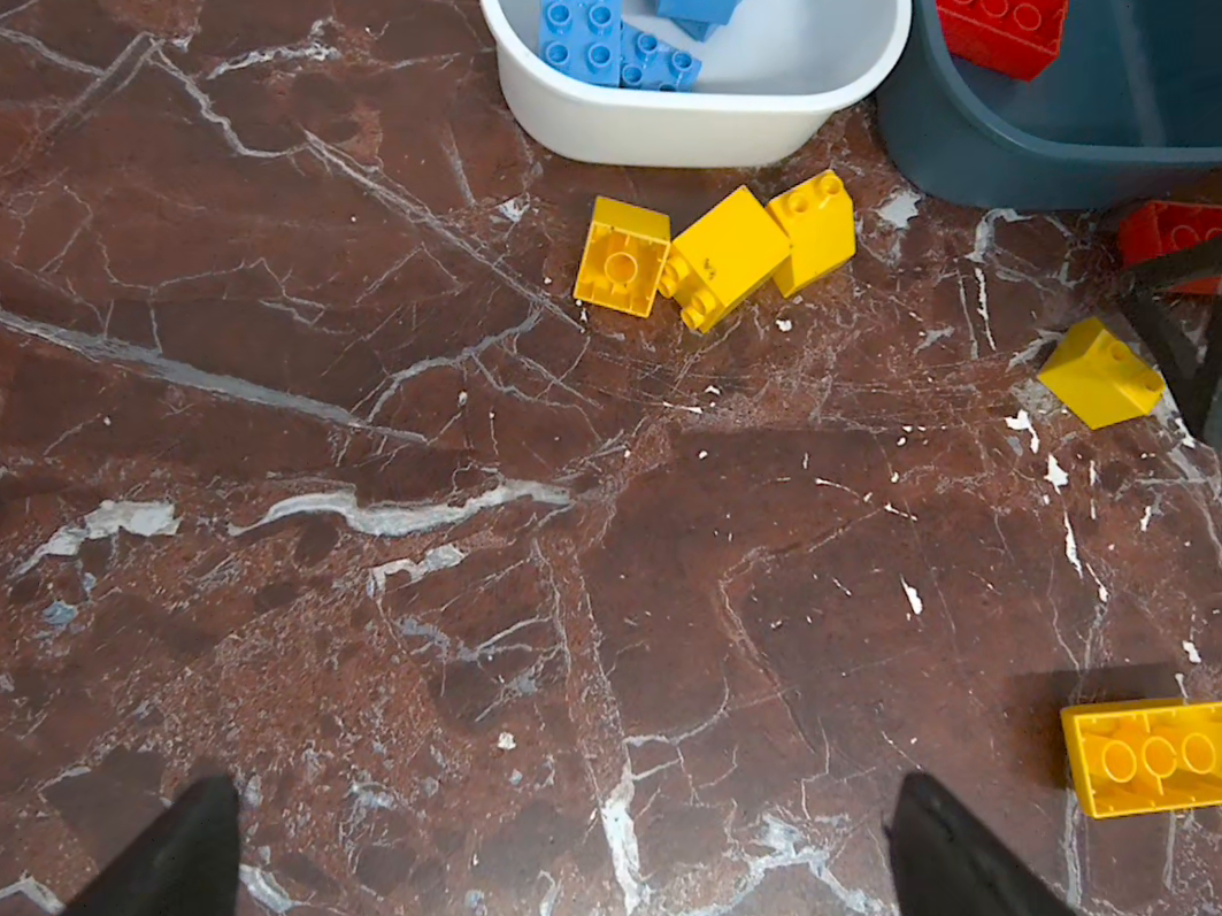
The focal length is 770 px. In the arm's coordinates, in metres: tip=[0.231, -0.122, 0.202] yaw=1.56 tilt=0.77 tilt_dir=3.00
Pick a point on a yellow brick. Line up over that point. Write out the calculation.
Yellow brick: pixel (1100, 379)
Spot straight below the gripper: (499, 694)
Gap right in the image ≈ 0.235 m
Gap up in the image ≈ 0.109 m
Image right, in the arm's axes = (cos(yaw), sin(yaw)) = (cos(1.56), sin(1.56)) = (0.011, 1.000)
Image up, in the arm's axes = (-sin(yaw), cos(yaw)) = (-1.000, 0.011)
Move = gap right × image right + gap up × image up = 0.235 × (0.011, 1.000) + 0.109 × (-1.000, 0.011) = (-0.106, 0.236) m
Goal = tip + move = (0.231, -0.122) + (-0.106, 0.236) = (0.125, 0.114) m
Distance to move = √((-0.106)² + 0.236²) = 0.259 m
Lined up before moving (within 0.02 m)? 0.259 ≥ 0.02, so no
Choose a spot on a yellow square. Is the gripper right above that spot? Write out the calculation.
Yellow square: pixel (624, 246)
Spot straight below the gripper: (499, 694)
Gap right in the image ≈ 0.045 m
Gap up in the image ≈ 0.155 m
Image right, in the arm's axes = (cos(yaw), sin(yaw)) = (cos(1.56), sin(1.56)) = (0.011, 1.000)
Image up, in the arm's axes = (-sin(yaw), cos(yaw)) = (-1.000, 0.011)
Move = gap right × image right + gap up × image up = 0.045 × (0.011, 1.000) + 0.155 × (-1.000, 0.011) = (-0.155, 0.047) m
Goal = tip + move = (0.231, -0.122) + (-0.155, 0.047) = (0.076, -0.075) m
Distance to move = √((-0.155)² + 0.047²) = 0.162 m
Lined up (within 0.02 m)? 0.162 ≥ 0.02, so no
